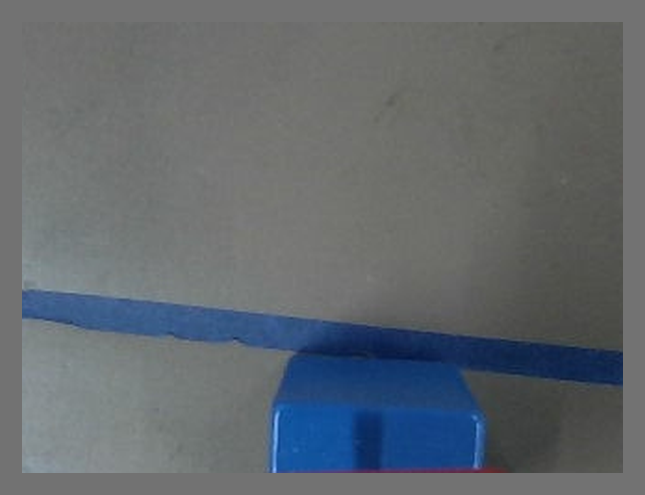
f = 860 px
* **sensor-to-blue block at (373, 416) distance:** 0.195 m
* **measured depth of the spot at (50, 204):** 0.242 m
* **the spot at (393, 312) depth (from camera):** 0.242 m
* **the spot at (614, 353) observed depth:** 0.241 m
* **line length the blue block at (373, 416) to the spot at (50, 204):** 0.111 m
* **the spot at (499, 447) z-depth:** 0.244 m
